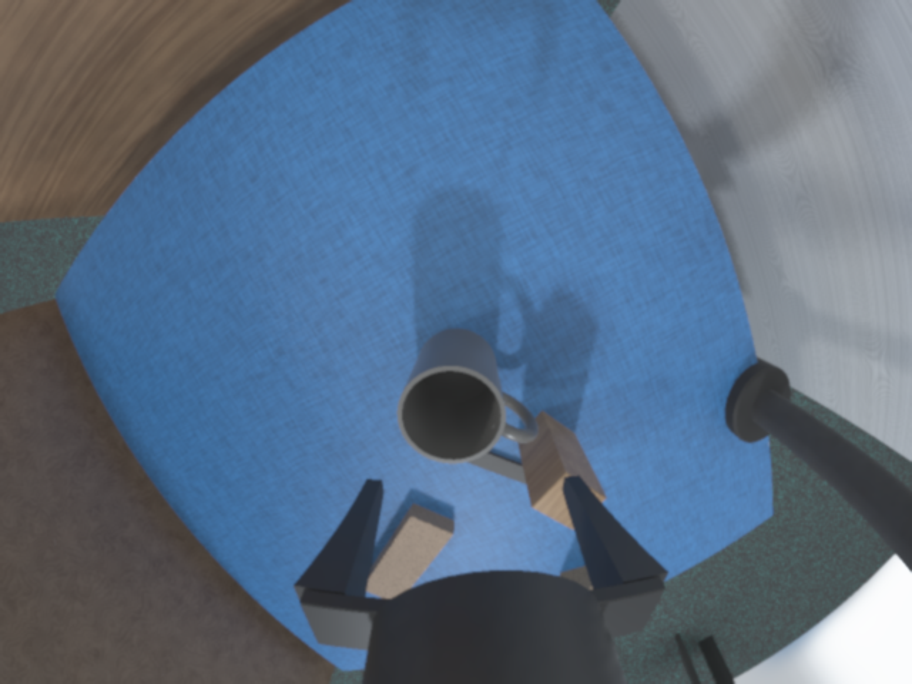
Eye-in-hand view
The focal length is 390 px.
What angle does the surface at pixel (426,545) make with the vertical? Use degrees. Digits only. 90
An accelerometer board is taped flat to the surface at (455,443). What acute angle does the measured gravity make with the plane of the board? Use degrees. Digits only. 0
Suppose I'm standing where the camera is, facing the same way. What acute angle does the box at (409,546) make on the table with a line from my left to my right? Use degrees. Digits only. 62
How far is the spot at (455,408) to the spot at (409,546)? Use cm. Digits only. 17.2
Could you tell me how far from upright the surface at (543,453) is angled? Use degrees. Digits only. 0
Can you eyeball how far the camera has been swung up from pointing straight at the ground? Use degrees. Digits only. 15
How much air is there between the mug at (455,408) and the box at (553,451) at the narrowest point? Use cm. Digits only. 1.8
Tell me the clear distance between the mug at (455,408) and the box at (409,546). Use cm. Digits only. 12.4
